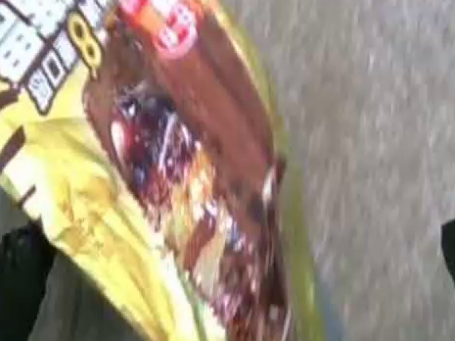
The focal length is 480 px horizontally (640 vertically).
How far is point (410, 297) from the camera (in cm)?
19.5
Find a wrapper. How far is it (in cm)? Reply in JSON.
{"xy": [173, 155], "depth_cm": 12.2}
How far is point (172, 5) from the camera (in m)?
0.134
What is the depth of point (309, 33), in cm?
18.2
